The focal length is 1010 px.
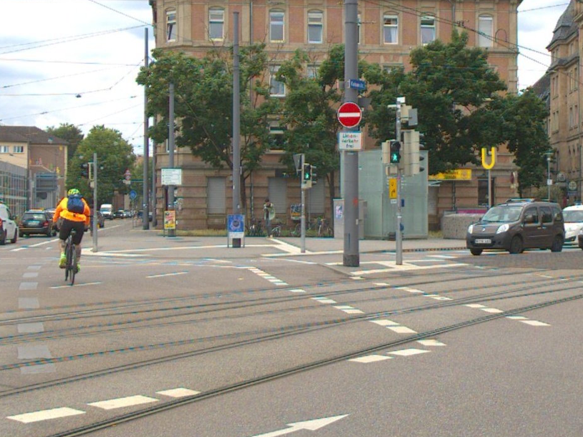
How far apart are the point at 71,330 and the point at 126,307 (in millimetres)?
3146

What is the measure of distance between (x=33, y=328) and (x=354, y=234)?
36.0 meters

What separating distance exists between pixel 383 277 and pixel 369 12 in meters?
48.6

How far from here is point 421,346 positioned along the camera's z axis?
10.6 m

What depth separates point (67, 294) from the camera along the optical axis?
56.6ft

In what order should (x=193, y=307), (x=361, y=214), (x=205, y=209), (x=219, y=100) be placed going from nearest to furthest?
(x=193, y=307) → (x=361, y=214) → (x=219, y=100) → (x=205, y=209)

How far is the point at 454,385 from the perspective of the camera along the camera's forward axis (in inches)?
327

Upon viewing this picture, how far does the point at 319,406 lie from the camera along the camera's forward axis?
7.44 metres

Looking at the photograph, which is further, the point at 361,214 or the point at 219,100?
the point at 219,100

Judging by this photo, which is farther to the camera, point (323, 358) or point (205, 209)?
point (205, 209)

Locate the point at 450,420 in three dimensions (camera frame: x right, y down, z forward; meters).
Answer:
(1.11, 1.35, 7.05)

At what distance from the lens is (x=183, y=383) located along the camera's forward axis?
8285 millimetres

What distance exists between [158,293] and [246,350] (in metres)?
7.58

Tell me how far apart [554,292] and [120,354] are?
9515 mm

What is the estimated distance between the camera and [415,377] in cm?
862

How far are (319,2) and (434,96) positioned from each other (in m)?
14.5

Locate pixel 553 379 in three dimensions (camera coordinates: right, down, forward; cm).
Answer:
(226, 133, 864)

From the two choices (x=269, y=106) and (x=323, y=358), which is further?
(x=269, y=106)

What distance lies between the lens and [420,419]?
6949mm

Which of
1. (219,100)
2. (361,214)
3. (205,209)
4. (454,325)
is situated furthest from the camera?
(205,209)

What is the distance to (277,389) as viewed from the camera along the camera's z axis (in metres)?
7.98

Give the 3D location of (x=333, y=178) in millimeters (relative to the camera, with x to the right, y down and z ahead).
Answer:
(2535, -2317, 60904)

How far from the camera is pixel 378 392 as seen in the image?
26.1ft
